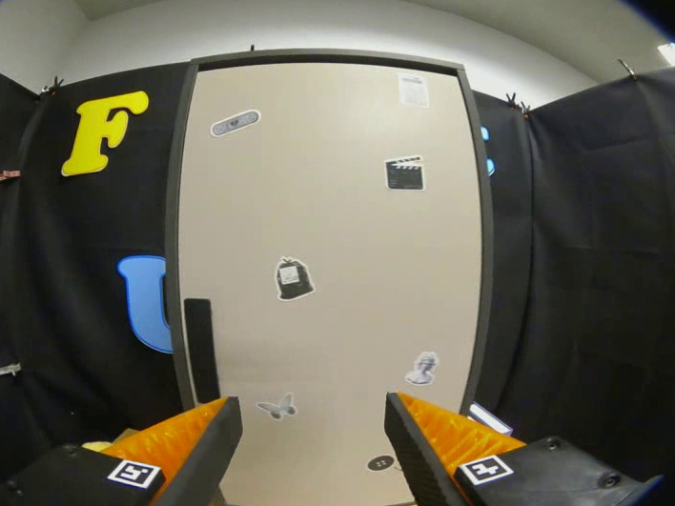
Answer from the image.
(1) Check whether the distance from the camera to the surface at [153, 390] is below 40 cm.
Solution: no
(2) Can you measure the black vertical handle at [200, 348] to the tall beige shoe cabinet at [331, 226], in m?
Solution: My estimate is 0.219 m.
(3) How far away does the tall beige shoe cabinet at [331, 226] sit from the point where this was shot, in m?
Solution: Roughly 0.339 m from the viewpoint.
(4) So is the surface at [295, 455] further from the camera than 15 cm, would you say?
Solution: yes
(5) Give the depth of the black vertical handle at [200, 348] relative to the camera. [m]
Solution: Maybe 0.319 m.
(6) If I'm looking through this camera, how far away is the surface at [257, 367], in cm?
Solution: 32.8 cm, roughly.
